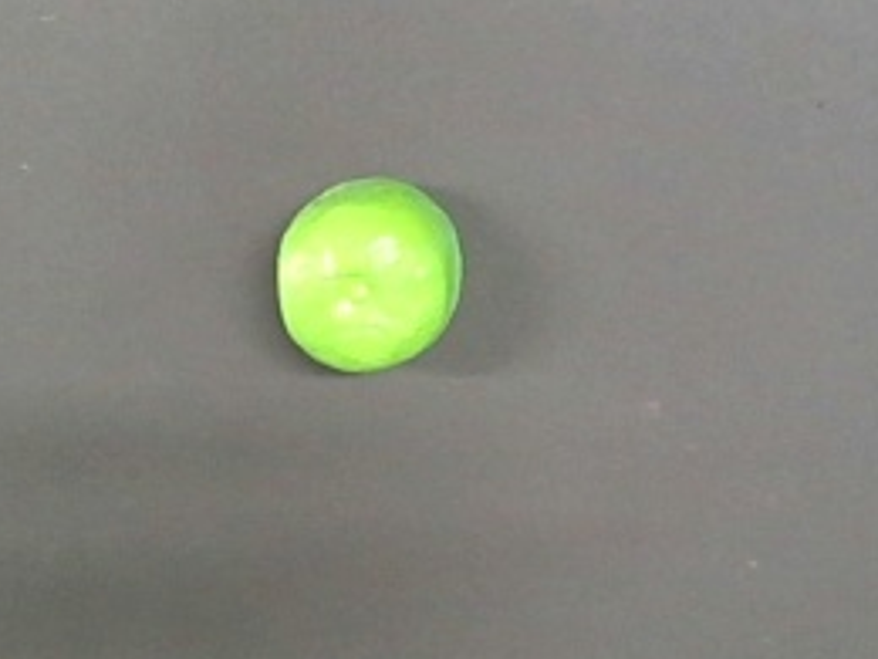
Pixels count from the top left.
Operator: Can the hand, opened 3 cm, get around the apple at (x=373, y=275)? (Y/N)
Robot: N.
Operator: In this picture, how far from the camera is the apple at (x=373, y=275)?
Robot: 498 mm.
